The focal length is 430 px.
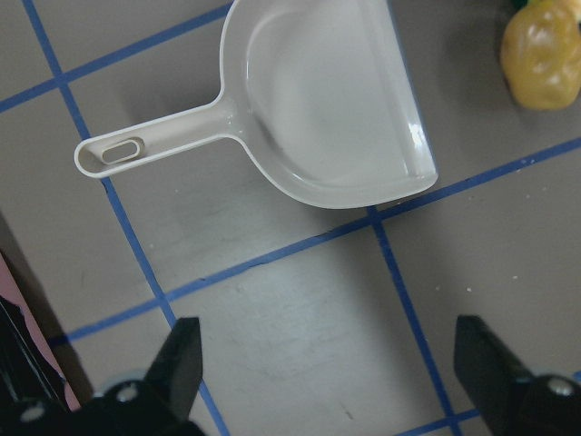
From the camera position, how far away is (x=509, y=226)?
1.414 feet

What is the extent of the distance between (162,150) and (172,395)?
0.281 metres

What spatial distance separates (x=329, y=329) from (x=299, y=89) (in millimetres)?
250

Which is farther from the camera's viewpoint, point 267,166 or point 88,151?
point 267,166

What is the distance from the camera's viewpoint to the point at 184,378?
11.5 cm

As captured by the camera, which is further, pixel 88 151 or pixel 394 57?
pixel 394 57

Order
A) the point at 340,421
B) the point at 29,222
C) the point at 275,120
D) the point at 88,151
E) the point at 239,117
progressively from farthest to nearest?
the point at 340,421, the point at 29,222, the point at 275,120, the point at 239,117, the point at 88,151

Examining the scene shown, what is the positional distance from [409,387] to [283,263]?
0.645ft

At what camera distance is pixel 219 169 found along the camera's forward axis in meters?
0.427

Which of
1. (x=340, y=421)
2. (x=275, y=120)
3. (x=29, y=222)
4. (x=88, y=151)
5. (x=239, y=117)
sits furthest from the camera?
(x=340, y=421)

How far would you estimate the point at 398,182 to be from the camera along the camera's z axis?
42.2 centimetres

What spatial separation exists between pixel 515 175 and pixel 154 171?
0.361 metres

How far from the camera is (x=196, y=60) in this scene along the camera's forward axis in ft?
1.341

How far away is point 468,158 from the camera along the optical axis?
41.9cm

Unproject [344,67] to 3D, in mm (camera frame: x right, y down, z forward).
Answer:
(44, -142, 405)

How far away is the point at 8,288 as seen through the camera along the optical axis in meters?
0.433

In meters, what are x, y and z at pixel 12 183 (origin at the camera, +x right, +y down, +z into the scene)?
(-0.295, -0.035, 0.436)

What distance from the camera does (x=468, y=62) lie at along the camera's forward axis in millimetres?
403

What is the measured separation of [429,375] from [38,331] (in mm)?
420

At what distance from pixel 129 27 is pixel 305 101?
0.598ft

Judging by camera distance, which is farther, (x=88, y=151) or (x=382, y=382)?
(x=382, y=382)

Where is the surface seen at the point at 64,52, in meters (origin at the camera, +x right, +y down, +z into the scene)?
(-0.227, -0.160, 0.411)

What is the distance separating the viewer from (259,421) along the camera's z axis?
47.9 cm
